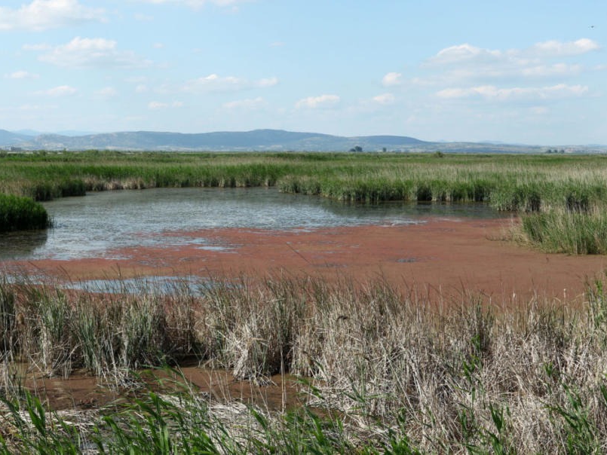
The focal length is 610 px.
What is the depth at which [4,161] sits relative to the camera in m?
43.9

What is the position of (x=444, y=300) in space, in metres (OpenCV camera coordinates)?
(1.69, 0.87, 7.24)

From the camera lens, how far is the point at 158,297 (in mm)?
6184

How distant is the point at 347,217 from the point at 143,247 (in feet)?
26.7

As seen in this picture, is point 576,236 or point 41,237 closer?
point 576,236

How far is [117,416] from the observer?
3.86 meters

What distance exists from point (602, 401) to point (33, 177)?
29120mm

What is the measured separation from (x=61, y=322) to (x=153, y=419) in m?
2.43

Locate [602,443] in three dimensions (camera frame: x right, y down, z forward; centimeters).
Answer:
(153, 110, 305)

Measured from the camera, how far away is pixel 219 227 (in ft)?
54.9

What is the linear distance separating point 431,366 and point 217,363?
2.11 meters

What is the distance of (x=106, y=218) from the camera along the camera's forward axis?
753 inches

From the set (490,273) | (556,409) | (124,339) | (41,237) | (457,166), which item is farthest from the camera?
(457,166)

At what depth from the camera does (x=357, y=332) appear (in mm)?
4805

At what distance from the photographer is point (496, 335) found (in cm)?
496

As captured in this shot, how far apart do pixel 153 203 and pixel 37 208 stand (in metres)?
7.53

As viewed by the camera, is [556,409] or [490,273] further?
[490,273]

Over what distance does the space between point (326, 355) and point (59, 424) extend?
6.63 feet

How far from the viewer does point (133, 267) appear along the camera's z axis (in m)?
10.1

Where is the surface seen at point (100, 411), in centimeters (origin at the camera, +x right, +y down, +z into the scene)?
(-134, 122, 412)

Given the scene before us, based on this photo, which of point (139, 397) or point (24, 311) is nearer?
point (139, 397)

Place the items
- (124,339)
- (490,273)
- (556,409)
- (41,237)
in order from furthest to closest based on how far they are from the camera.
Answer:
(41,237) > (490,273) > (124,339) > (556,409)

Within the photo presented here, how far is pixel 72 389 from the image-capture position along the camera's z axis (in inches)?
195
